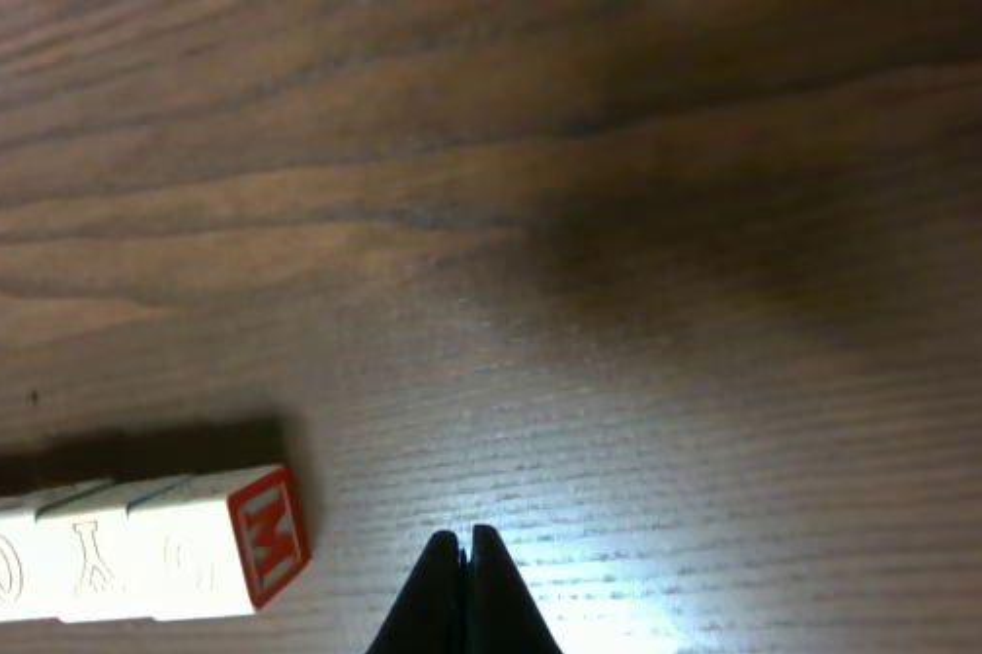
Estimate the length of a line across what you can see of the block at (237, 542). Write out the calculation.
Physical span ≈ 4.1 cm
Edge pixels: (137, 561), (302, 531)
Span in the image = √((302 - 137)² + (561 - 531)²) = 168 px
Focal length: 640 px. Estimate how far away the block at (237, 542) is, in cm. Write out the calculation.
Distance = focal length × physical span / span in the image = 640 × 4.1 / 168 = 15.6 cm
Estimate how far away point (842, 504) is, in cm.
14.1
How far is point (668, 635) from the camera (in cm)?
15.4
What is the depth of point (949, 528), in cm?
13.5
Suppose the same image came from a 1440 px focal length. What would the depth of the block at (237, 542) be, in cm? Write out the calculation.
Distance = focal length × physical span / span in the image = 1440 × 4.1 / 168 = 35.1 cm
